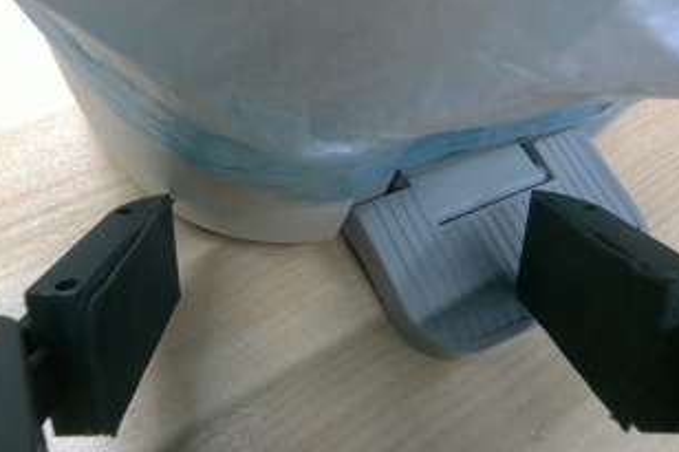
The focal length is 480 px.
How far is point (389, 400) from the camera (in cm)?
10.2
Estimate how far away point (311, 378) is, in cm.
10.3
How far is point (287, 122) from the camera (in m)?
0.061
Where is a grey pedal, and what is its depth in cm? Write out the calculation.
Pixel: (435, 234)
Opposite edges: (384, 303), (601, 159)
Size in pixels = √((601 - 384)² + (303 - 159)²) = 260 px
Physical size ≈ 5.9 cm
Depth = focal length × physical size / size in pixels = 480 × 5.9 / 260 = 10.9 cm
